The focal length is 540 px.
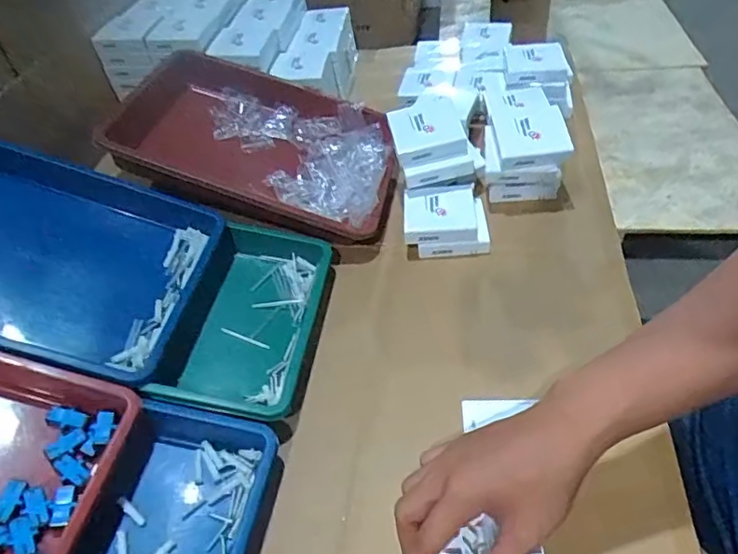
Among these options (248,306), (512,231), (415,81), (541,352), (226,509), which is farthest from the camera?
(415,81)

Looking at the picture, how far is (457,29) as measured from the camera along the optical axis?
8.383 ft

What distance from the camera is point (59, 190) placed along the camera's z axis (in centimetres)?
59.2

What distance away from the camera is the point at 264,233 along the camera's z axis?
2.052 ft

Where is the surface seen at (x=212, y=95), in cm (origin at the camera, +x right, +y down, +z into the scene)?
(-22.1, -25.7, 75.9)

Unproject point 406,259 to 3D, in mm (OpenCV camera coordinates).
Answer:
(46, -21, 648)

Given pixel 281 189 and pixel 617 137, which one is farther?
pixel 617 137

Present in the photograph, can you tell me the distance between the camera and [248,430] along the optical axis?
476mm

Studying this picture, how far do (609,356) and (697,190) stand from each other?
5.009 feet

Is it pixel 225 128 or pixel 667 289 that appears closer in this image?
pixel 225 128

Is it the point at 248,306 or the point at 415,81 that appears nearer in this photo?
the point at 248,306

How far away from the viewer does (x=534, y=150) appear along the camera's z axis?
2.108 ft

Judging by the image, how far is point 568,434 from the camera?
35.3 cm

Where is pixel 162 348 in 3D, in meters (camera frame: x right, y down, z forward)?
(-0.200, 0.069, 0.517)

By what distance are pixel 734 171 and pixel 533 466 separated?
1.733 m

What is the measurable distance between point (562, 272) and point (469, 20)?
2.326 meters

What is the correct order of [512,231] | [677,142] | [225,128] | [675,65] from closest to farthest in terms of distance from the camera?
[512,231], [225,128], [677,142], [675,65]

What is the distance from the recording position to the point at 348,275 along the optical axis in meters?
0.621

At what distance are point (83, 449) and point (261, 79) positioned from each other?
1.696 feet

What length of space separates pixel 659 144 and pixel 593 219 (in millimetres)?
1409

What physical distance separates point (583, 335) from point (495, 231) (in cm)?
17.6

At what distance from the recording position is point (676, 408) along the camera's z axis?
0.359 meters

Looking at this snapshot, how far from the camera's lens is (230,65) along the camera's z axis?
753 millimetres
